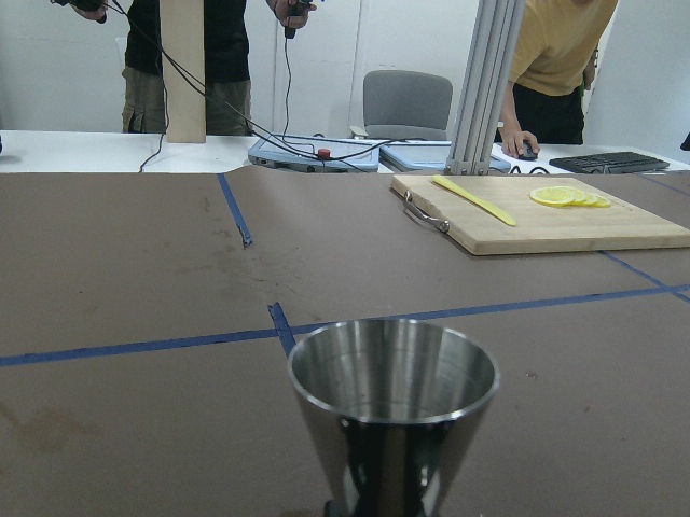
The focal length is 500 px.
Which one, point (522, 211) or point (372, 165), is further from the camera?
point (372, 165)

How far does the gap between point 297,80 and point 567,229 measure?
2219 mm

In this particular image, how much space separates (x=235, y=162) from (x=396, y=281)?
30.75 inches

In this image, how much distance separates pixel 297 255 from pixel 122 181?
0.291 meters

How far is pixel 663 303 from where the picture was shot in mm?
484

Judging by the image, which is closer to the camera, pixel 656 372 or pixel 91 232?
pixel 656 372

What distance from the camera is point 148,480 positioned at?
247 mm

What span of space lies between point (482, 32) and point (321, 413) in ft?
2.278

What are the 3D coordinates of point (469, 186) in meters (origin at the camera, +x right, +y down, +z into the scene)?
(0.176, -0.106, 0.714)

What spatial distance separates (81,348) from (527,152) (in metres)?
1.398

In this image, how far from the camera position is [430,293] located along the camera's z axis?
0.454 metres

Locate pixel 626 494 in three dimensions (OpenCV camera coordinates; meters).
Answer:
(0.152, 0.126, 0.269)

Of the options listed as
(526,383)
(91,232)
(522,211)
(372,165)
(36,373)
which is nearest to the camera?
(36,373)

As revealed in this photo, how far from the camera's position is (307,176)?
2.424 feet

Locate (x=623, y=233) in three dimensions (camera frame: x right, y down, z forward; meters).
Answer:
(0.334, -0.034, 0.602)

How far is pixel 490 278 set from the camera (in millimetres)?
494

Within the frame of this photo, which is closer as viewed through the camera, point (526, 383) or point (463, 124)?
point (526, 383)

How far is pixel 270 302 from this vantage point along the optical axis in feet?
1.352

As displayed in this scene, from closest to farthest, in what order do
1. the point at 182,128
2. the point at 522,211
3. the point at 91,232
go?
1. the point at 91,232
2. the point at 522,211
3. the point at 182,128

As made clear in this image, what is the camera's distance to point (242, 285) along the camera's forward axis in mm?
431

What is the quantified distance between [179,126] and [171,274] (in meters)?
0.899

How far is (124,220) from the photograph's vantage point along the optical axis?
0.530m

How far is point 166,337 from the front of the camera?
1.162 feet
